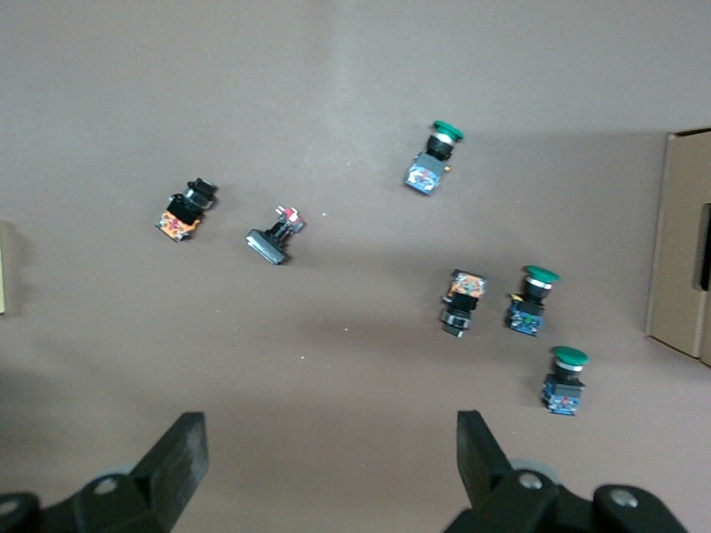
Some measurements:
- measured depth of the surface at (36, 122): 51 centimeters
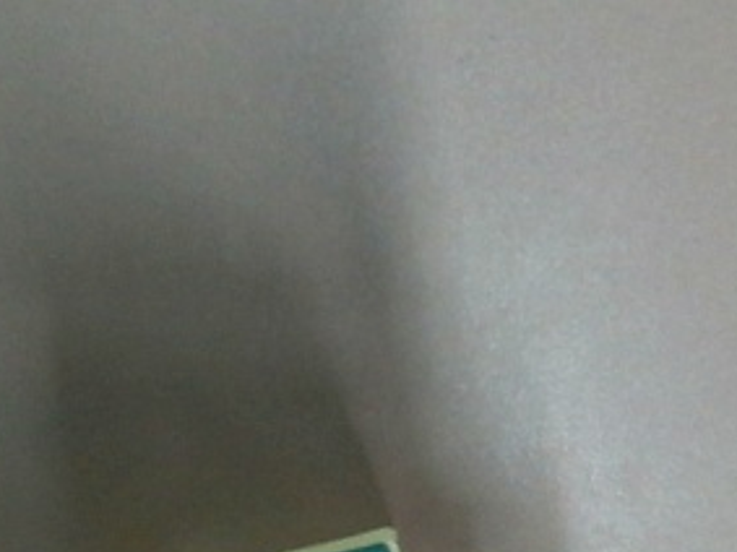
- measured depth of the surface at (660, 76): 21 centimeters
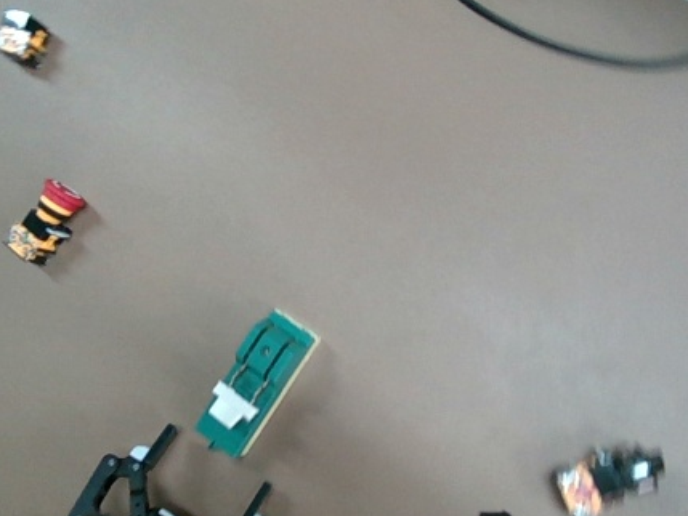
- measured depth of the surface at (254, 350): 49 centimeters
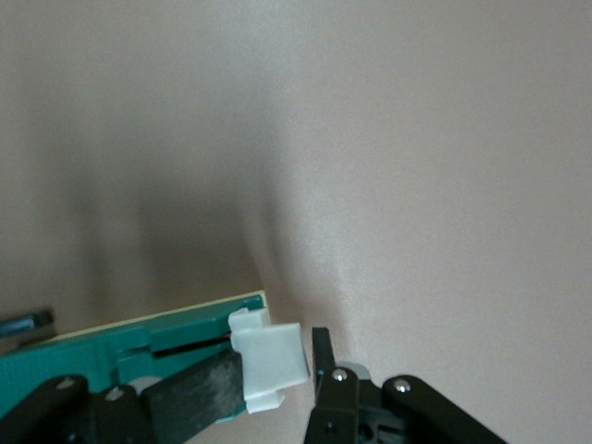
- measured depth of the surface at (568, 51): 22 centimeters
